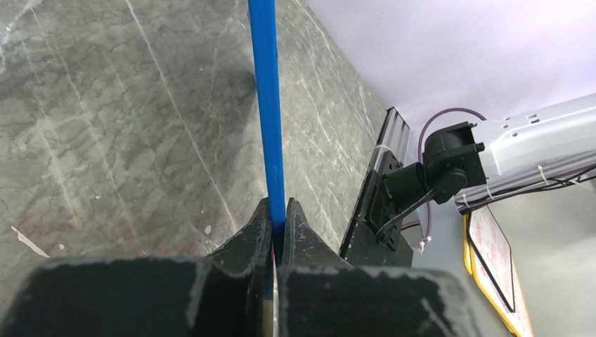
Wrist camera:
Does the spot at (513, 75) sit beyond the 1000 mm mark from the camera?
Nope
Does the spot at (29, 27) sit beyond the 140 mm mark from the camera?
Yep
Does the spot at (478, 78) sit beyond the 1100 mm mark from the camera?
Nope
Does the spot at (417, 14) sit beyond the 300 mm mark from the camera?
Yep
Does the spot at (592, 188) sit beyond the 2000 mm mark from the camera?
Nope
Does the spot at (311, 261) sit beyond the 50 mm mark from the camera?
Yep
